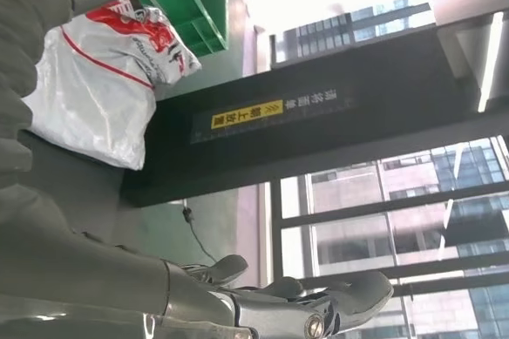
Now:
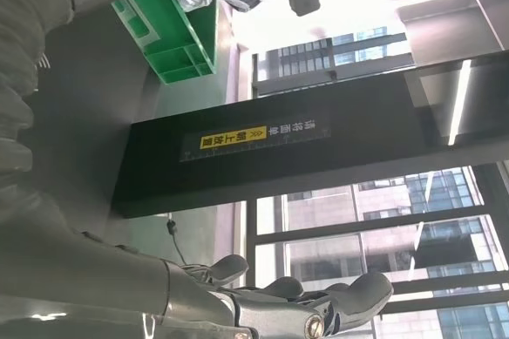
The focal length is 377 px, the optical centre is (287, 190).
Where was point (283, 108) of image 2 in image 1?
[300, 79]
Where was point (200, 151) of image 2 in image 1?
[211, 131]
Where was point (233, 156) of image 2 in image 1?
[247, 134]
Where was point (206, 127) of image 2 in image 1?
[218, 105]
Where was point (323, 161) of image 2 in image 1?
[347, 135]
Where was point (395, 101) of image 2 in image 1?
[426, 63]
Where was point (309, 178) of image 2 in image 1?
[331, 154]
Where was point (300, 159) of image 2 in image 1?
[320, 134]
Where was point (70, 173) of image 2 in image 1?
[73, 161]
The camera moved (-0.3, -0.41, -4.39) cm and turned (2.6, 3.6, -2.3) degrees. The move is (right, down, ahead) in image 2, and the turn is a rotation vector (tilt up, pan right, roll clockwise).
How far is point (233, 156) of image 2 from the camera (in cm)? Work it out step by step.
Match in image 1: (247, 134)
Lens distortion: small
Corrected for the turn = (247, 134) rotated by (-2.6, -3.6, 2.3) degrees = (225, 149)
Disparity in x = 225 - 233 = -8 px, too small to triangulate
Estimated depth ≈ 50.8 cm
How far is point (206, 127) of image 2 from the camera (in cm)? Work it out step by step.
Match in image 1: (218, 105)
Lens distortion: small
Corrected for the turn = (218, 105) rotated by (-2.6, -3.6, 2.3) degrees = (197, 119)
Disparity in x = 197 - 206 = -9 px, too small to triangulate
Estimated depth ≈ 55.0 cm
